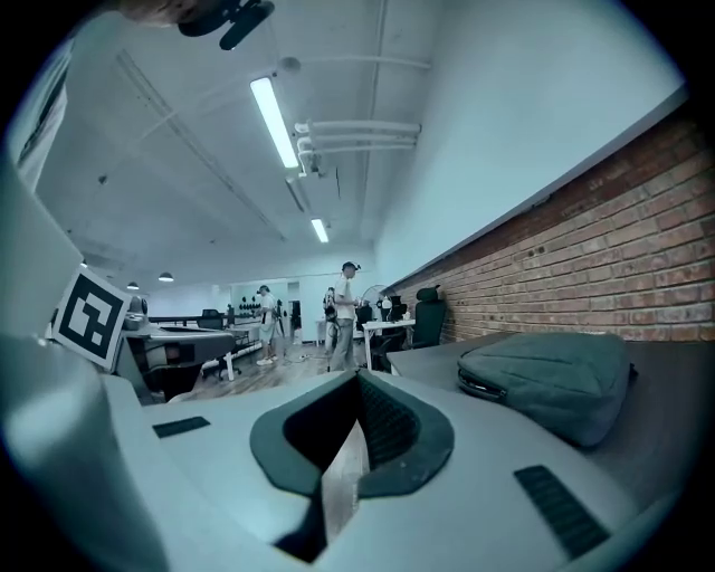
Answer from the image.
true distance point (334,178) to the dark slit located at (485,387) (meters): 2.55
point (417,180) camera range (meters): 1.64
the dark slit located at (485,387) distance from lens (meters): 0.29
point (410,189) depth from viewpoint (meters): 1.84
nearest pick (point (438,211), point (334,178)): point (438,211)
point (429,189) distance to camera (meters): 1.41
